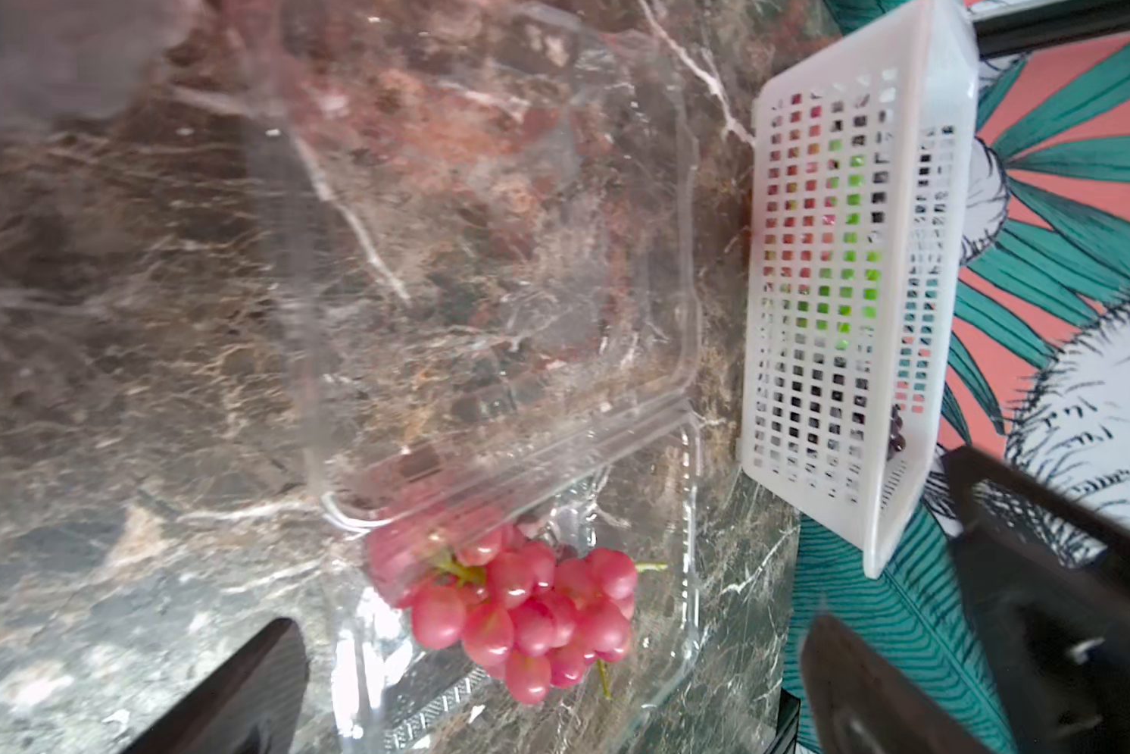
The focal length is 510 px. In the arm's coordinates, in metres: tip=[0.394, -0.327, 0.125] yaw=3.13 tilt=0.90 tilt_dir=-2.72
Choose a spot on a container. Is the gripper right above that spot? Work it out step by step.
Container: at (472, 148)
Spot straight below the gripper: (306, 493)
Offset right in the picture ≈ 0.068 m
Offset up in the picture ≈ 0.110 m
Picture right, in the arm's axes = (cos(yaw), sin(yaw)) = (cos(3.13), sin(3.13)) = (-1.000, 0.012)
Picture up, in the arm's axes = (-sin(yaw), cos(yaw)) = (-0.012, -1.000)
Move = offset right · picture right + offset up · picture up = 0.068 · (-1.000, 0.012) + 0.110 · (-0.012, -1.000) = (-0.069, -0.109) m
Target = tip + move = (0.394, -0.327) + (-0.069, -0.109) = (0.325, -0.436) m
Distance to move = √((-0.069)² + (-0.109)²) = 0.129 m
Lined up (within 0.02 m)? 0.129 ≥ 0.02, so no
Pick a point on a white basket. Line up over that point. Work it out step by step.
White basket: at (866, 116)
Spot straight below the gripper: (306, 493)
Offset right in the picture ≈ 0.284 m
Offset up in the picture ≈ 0.148 m
Picture right, in the arm's axes = (cos(yaw), sin(yaw)) = (cos(3.13), sin(3.13)) = (-1.000, 0.012)
Picture up, in the arm's axes = (-sin(yaw), cos(yaw)) = (-0.012, -1.000)
Move = offset right · picture right + offset up · picture up = 0.284 · (-1.000, 0.012) + 0.148 · (-0.012, -1.000) = (-0.286, -0.145) m
Target = tip + move = (0.394, -0.327) + (-0.286, -0.145) = (0.108, -0.472) m
Distance to move = √((-0.286)² + (-0.145)²) = 0.321 m
Already lined up (within 0.02 m)? 0.321 ≥ 0.02, so no
